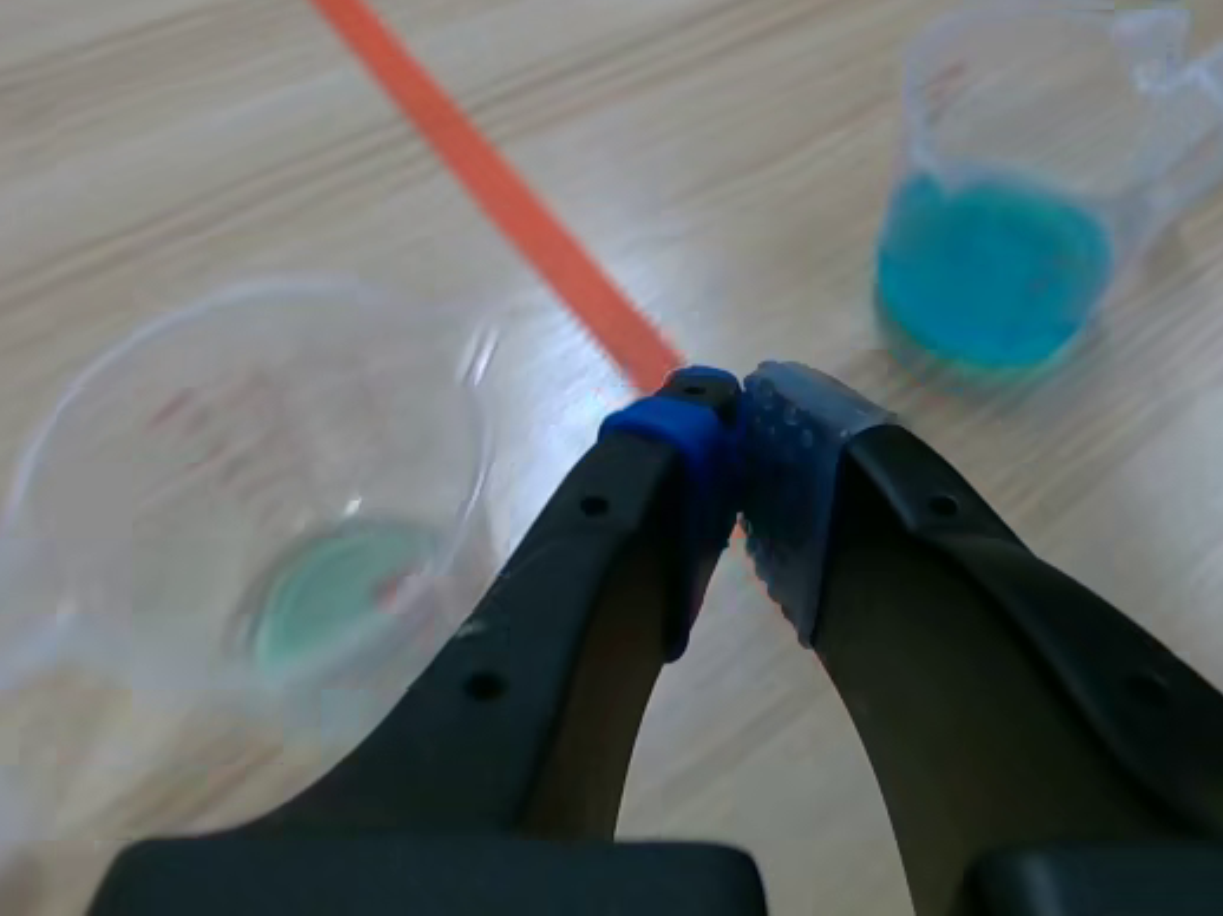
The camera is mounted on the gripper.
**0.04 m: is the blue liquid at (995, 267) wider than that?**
Yes.

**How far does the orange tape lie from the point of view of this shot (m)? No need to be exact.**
0.32

